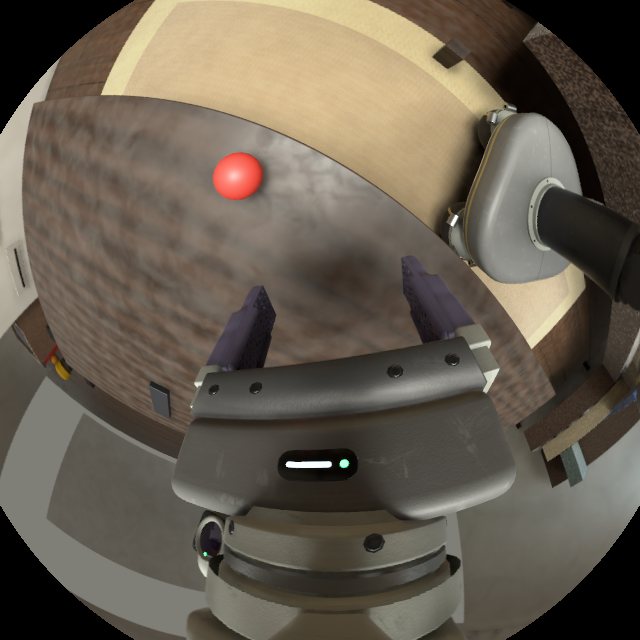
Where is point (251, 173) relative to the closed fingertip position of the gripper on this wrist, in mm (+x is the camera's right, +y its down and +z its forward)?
(-63, -92, -10)

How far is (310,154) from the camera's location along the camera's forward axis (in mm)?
156

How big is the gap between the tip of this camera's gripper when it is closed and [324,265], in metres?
0.081

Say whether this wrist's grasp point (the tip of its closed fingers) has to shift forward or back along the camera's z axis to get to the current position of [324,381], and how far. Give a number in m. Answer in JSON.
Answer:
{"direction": "back", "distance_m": 0.088}

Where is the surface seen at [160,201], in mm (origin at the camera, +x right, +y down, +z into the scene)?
(-171, -127, 172)

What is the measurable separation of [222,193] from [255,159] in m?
0.039

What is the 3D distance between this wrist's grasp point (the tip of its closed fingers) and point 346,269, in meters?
0.083

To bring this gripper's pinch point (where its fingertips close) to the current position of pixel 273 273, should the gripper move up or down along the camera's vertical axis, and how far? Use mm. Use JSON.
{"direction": "up", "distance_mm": 27}

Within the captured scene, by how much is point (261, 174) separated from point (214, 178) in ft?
0.129

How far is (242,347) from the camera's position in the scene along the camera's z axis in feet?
0.349

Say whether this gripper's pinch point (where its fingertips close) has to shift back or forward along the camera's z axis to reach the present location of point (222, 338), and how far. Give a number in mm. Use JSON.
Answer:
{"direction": "back", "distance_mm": 40}

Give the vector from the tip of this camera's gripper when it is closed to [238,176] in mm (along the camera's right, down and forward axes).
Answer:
(-72, -87, -14)

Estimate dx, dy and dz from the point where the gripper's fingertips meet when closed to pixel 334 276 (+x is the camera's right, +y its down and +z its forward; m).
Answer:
(0.006, -0.024, 0.081)

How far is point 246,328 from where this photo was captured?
0.379ft

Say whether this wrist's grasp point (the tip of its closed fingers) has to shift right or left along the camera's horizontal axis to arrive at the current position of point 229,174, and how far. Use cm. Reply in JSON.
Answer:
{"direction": "left", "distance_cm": 7.9}

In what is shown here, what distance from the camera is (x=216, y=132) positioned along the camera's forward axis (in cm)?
13.6

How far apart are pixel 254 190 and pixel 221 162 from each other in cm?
3.8

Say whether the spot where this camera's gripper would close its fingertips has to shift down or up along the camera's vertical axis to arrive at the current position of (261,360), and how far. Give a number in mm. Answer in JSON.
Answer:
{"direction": "down", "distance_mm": 46}

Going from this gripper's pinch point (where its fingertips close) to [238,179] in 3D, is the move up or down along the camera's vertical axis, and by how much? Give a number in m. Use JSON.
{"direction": "up", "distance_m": 0.085}

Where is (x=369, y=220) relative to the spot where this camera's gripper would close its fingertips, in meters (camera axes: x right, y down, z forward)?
(0.037, -0.072, 0.042)
